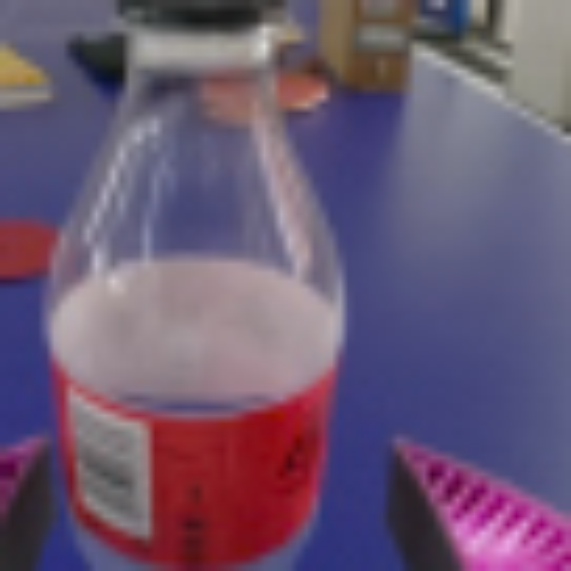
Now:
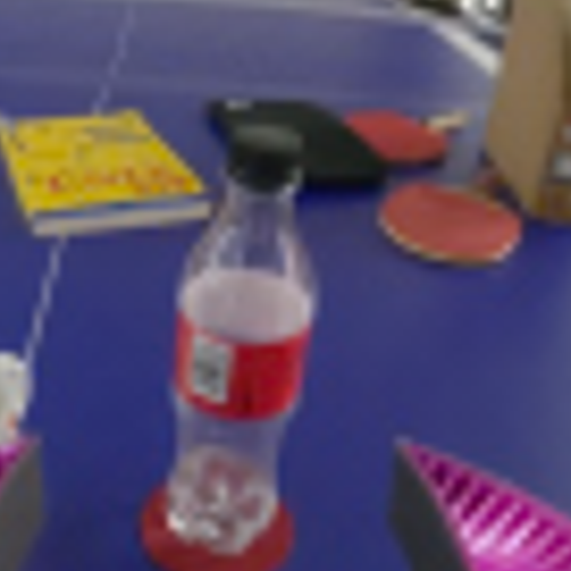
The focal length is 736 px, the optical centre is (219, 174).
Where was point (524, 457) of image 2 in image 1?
hidden
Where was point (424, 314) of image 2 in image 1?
hidden
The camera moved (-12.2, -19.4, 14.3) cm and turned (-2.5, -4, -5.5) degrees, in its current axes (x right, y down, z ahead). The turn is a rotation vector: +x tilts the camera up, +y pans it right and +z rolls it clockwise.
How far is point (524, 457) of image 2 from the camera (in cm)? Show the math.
Match in image 1: hidden, so can't triangulate
Depth ≈ 46.6 cm
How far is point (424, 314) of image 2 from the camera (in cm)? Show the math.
Match in image 1: hidden, so can't triangulate
Depth ≈ 63.2 cm
